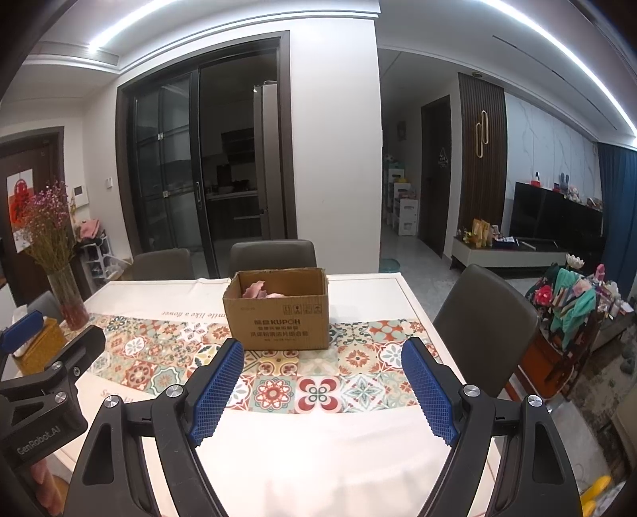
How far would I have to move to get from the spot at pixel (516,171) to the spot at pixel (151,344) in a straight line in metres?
approx. 3.56 m
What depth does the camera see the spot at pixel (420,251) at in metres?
approx. 3.18 m
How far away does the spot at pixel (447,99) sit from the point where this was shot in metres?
approx. 2.10 m
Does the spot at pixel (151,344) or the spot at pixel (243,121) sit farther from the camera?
the spot at pixel (243,121)
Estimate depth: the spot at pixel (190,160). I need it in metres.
approx. 1.55 m
